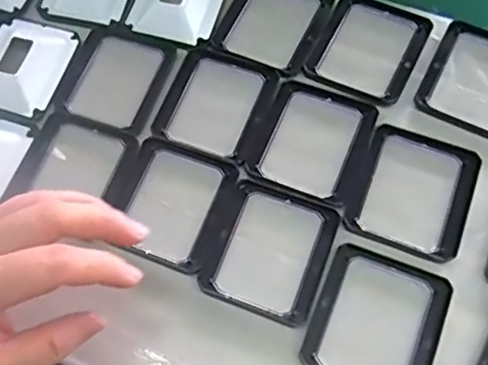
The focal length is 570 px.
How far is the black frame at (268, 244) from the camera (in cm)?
34.8
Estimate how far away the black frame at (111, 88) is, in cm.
40.7
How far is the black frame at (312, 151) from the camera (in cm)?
37.4
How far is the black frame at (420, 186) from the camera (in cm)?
35.6
